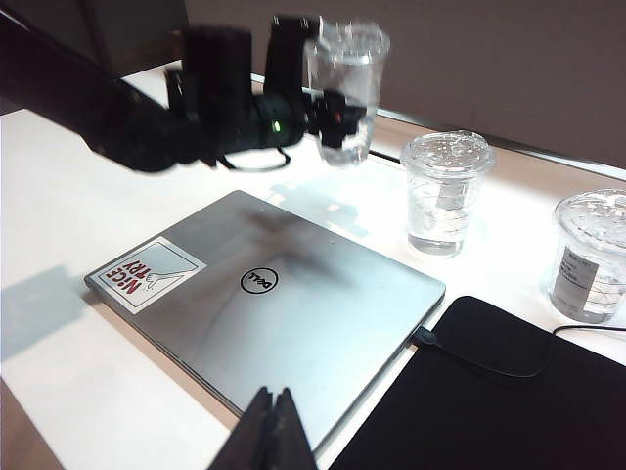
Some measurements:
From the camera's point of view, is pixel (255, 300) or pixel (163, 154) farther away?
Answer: Pixel (255, 300).
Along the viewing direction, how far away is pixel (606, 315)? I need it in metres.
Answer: 0.426 m.
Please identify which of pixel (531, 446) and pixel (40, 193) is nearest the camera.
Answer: Pixel (531, 446).
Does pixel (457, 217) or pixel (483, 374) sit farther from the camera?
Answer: Pixel (457, 217).
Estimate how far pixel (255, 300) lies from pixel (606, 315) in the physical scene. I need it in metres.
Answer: 0.340 m.
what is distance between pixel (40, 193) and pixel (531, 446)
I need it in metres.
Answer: 0.709 m.
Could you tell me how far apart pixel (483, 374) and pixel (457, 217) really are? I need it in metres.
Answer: 0.169 m.
